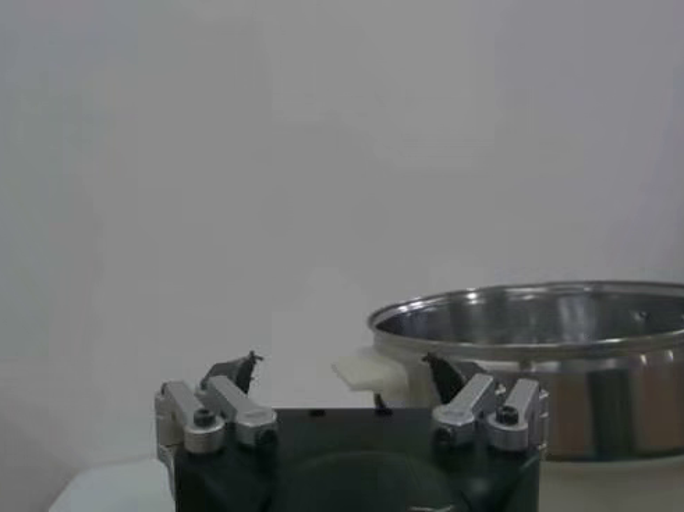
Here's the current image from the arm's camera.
**Is the spot at pixel (302, 60) more than 90cm from where the picture was taken?
A) Yes
B) No**
B

**Tell me the distance from the viewpoint to the spot at pixel (623, 68).
A) 113.6cm
B) 80.9cm**
B

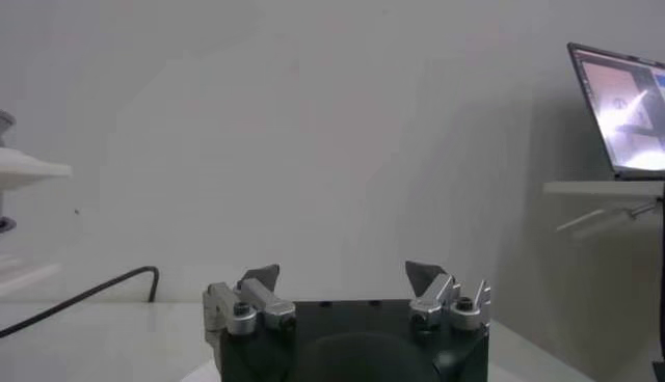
**Is the spot at pixel (284, 254) more than 25cm from where the picture was taken?
A) Yes
B) No**
A

**Tell me the distance from the viewpoint to the spot at pixel (112, 325).
A) 19.4cm
B) 195.1cm
C) 41.8cm
D) 90.3cm**
C

